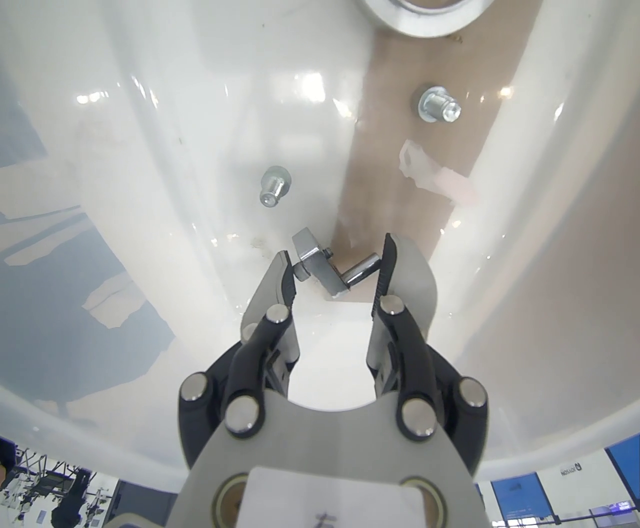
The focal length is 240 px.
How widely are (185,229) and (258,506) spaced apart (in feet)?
0.40

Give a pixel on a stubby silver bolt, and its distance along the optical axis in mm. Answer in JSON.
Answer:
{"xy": [274, 184], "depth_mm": 106}

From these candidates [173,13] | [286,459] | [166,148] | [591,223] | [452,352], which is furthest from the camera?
[452,352]

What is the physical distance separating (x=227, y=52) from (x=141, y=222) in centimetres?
9.3

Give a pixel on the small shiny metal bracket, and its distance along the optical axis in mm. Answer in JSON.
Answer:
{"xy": [320, 268], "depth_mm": 122}

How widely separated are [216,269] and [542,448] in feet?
0.67

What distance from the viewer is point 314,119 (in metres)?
0.10

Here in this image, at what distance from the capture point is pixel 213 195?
0.380 feet

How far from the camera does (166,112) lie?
9.1cm

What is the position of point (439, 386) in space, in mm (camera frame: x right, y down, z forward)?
(33, 41, 70)

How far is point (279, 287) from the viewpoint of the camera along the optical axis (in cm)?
10.2

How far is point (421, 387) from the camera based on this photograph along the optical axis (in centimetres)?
6.2

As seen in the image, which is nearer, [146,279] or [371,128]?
[371,128]

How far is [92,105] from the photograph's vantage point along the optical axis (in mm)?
86

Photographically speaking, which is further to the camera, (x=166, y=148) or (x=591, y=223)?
(x=591, y=223)

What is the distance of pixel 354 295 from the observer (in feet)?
0.56

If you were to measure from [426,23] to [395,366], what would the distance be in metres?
0.11

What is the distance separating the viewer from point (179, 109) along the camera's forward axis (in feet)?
0.30

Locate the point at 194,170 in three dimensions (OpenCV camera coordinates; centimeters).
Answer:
(-6.2, -3.7, 10.7)
